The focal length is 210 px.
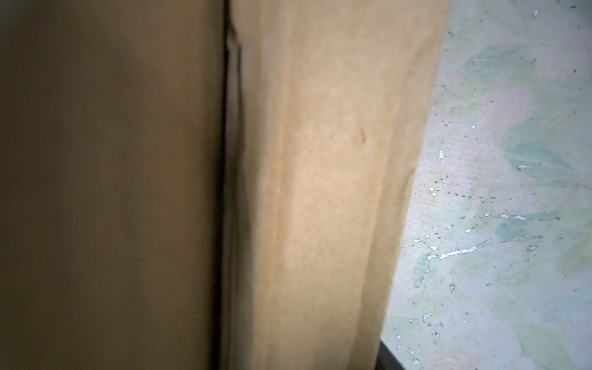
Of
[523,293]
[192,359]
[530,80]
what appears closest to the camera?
[192,359]

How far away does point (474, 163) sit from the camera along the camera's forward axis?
18.5 cm

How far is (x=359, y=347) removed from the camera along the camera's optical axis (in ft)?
0.199

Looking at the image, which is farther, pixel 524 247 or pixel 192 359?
pixel 524 247

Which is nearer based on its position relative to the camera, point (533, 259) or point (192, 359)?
point (192, 359)

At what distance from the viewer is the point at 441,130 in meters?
0.186

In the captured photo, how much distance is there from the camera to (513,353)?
0.659ft

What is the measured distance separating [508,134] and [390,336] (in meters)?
0.209

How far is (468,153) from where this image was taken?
184 millimetres

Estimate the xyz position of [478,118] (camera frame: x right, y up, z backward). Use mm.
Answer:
(165, 68, -179)

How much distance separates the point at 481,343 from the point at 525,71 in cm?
23.2

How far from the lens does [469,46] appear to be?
6.83 inches

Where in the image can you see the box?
[320,160]

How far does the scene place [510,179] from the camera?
0.181 metres

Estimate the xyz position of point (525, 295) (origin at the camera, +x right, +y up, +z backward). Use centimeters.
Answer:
(22.1, -8.0, -19.2)

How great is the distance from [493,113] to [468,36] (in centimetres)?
6.4

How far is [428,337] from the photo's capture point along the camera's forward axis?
8.46 inches

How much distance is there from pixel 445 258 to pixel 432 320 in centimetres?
6.3
